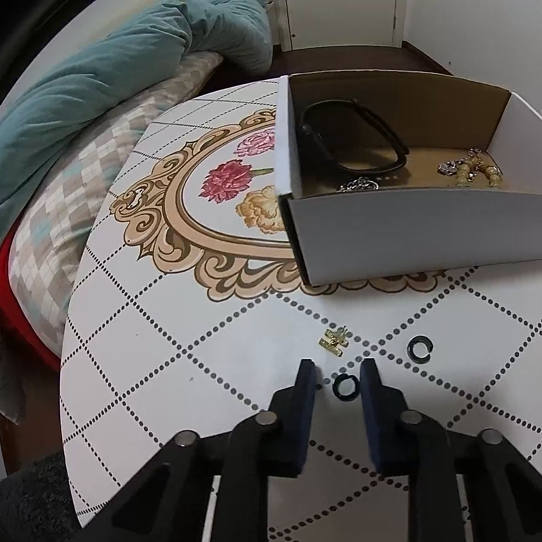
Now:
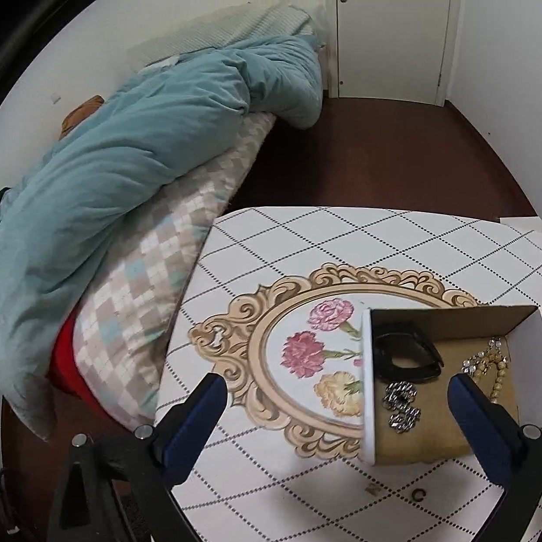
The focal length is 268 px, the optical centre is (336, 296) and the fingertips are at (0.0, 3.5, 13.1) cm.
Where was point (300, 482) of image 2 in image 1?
[214, 344]
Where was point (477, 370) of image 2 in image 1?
[460, 174]
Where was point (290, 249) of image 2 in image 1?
[222, 111]
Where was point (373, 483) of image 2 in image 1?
[333, 332]
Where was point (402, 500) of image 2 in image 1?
[393, 361]
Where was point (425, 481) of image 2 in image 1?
[428, 323]
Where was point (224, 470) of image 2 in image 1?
[122, 348]
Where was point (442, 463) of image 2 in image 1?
[447, 292]
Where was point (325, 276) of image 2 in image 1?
[258, 117]
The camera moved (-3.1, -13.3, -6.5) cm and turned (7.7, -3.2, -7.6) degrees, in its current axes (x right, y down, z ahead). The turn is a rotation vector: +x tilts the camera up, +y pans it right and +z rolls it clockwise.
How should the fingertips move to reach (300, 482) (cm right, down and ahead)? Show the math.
In image 1: (214, 344)
Lens distortion: too large to triangulate
Depth by eye ≈ 19.9 cm
Right of the camera ≈ -3.2 cm
Down from the camera ≈ 16.9 cm
From the fingertips = (right, down, depth) - fingertips = (-3.2, 16.9, 19.9) - (0.0, 3.5, 13.1) = (-3.2, 13.4, 6.8) cm
If I closed now, would that point be between the fingertips? no
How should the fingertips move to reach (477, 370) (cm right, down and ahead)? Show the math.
In image 1: (460, 174)
Lens distortion: too large to triangulate
Depth by eye ≈ 24.1 cm
Right of the camera ≈ 14.6 cm
Down from the camera ≈ 7.6 cm
From the fingertips = (right, down, depth) - fingertips = (14.6, 7.6, 24.1) - (0.0, 3.5, 13.1) = (14.6, 4.1, 11.0) cm
If I closed now, would that point be between the fingertips? no
